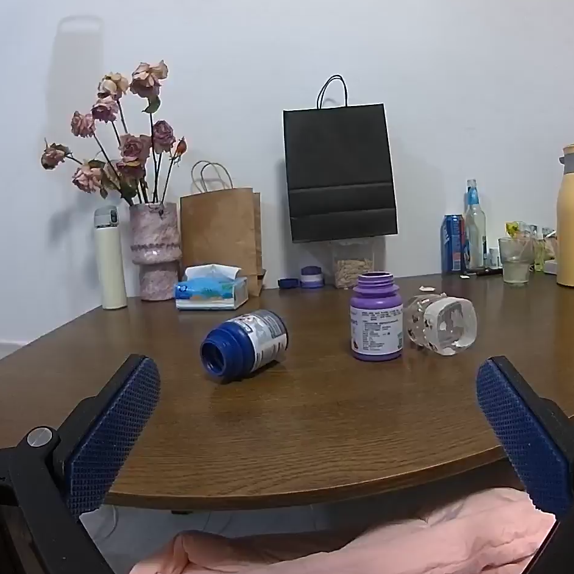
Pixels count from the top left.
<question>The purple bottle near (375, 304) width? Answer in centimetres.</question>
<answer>About 5.9 centimeters</answer>
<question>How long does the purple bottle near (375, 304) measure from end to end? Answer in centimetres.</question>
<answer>About 10.2 centimeters</answer>
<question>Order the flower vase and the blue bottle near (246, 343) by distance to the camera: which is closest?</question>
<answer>The blue bottle</answer>
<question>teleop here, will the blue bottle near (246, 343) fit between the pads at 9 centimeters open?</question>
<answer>Yes</answer>
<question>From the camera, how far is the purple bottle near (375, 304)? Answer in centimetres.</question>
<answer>About 41.3 centimeters</answer>
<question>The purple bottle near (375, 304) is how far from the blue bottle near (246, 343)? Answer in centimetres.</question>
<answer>About 14.7 centimeters</answer>
